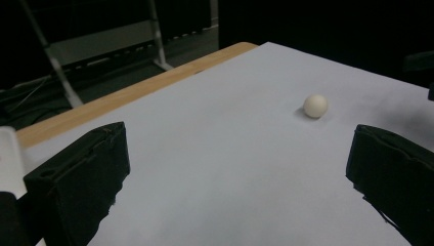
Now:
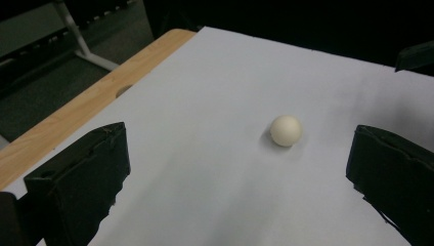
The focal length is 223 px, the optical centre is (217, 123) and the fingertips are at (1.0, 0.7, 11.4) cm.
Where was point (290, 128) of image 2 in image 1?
[318, 103]
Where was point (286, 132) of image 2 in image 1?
[315, 106]
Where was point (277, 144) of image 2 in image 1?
[308, 115]
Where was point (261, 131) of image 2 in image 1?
[296, 107]
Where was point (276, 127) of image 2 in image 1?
[308, 102]
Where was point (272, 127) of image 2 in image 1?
[305, 102]
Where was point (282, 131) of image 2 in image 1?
[312, 105]
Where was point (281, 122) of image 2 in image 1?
[313, 99]
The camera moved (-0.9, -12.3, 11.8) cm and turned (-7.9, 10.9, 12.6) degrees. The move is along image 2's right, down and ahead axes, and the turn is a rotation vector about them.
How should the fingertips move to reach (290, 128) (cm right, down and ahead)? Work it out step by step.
Match in image 1: (318, 103)
Lens distortion: small
Corrected for the turn = (318, 103) rotated by (7.9, -10.9, -12.6) degrees = (263, 57)
Disparity in y = 57 - 128 = -71 px
Pixels from centre = 57 - 123 = -66 px
Depth = (focal length × move down - pixels from centre × move ahead) / disparity = (223 × (-12.3) - (-66) × 11.8) / (-71) = (-2742.9 - (-778.8)) / (-71) = -1964.1 / (-71) = 27.7 cm
Right of the camera = (x - centre x) × depth / focal length = (290 - 217) × 27.7 / 223 = 9.1 cm
Down from the camera = (y - centre y) × depth / focal length = (128 - 123) × 27.7 / 223 = 0.6 cm
Offset = (right, down, depth) - fingertips = (9.1, 0.6, 27.7) - (1.0, 0.7, 11.4) = (8.1, -0.1, 16.3) cm
Between the fingers? no
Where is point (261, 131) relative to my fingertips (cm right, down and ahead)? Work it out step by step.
Match in image 1: (296, 107)
Lens distortion: small
Corrected for the turn = (296, 107) rotated by (7.9, -10.9, -12.6) degrees = (244, 65)
Disparity in y = 65 - 131 = -66 px
Pixels from centre = 65 - 123 = -58 px
Depth = (focal length × move down - pixels from centre × move ahead) / disparity = (223 × (-12.3) - (-58) × 11.8) / (-66) = (-2742.9 - (-684.4)) / (-66) = -2058.5 / (-66) = 31.2 cm
Right of the camera = (x - centre x) × depth / focal length = (261 - 217) × 31.2 / 223 = 6.2 cm
Down from the camera = (y - centre y) × depth / focal length = (131 - 123) × 31.2 / 223 = 1.1 cm
Offset = (right, down, depth) - fingertips = (6.2, 1.1, 31.2) - (1.0, 0.7, 11.4) = (5.2, 0.4, 19.8) cm
Between the fingers? no
